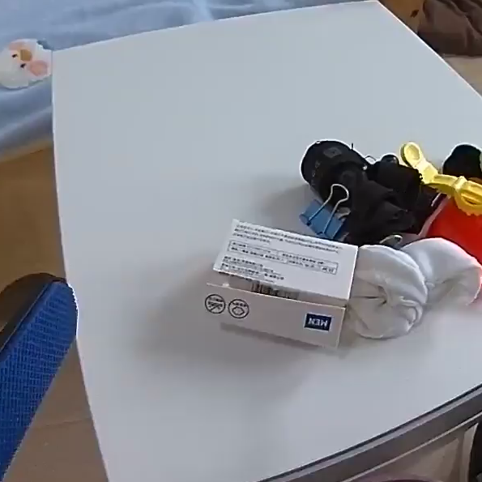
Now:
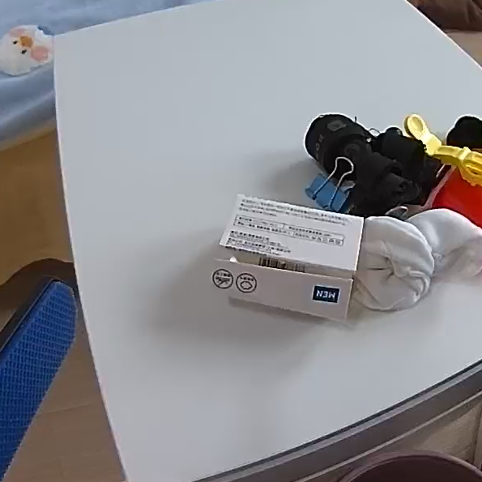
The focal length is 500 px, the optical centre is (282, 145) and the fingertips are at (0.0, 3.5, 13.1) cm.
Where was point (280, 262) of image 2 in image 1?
[272, 288]
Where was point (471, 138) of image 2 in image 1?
[468, 167]
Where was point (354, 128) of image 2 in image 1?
[350, 155]
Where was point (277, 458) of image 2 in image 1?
[268, 481]
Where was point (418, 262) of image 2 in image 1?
[411, 291]
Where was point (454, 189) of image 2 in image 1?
[449, 219]
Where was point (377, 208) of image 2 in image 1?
[371, 236]
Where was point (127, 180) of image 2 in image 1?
[122, 200]
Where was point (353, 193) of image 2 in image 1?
[348, 220]
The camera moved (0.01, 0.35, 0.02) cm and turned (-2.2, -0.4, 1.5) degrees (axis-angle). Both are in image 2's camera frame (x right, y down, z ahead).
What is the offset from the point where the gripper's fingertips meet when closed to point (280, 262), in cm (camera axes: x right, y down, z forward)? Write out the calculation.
Same point in image 1: (272, 288)
Lens distortion: small
Without the rotation = (272, 288) rotated by (2.2, 0.4, -1.5) degrees = (279, 268)
Shift in y = 268 - 262 = 6 px, too small to triangulate
Depth by eye ≈ 22.6 cm
Right of the camera = (x - centre x) · depth / focal length = (280 - 282) · 22.6 / 500 = -0.1 cm
Down from the camera = (y - centre y) · depth / focal length = (262 - 145) · 22.6 / 500 = 5.3 cm
Offset = (right, down, depth) - fingertips = (-0.1, 5.3, 22.6) - (0.0, 3.5, 13.1) = (-0.1, 1.8, 9.5) cm
Between the fingers? no
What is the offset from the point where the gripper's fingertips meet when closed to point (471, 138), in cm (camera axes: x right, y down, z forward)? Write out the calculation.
Same point in image 1: (468, 167)
Lens distortion: small
Without the rotation = (468, 167) rotated by (2.2, 0.4, -1.5) degrees = (472, 143)
Shift in y = 143 - 138 = 5 px, too small to triangulate
Depth by eye ≈ 31.9 cm
Right of the camera ≈ 12.7 cm
Down from the camera ≈ -0.5 cm
Offset = (right, down, depth) - fingertips = (12.7, -0.5, 31.9) - (0.0, 3.5, 13.1) = (12.7, -4.0, 18.8) cm
Between the fingers? no
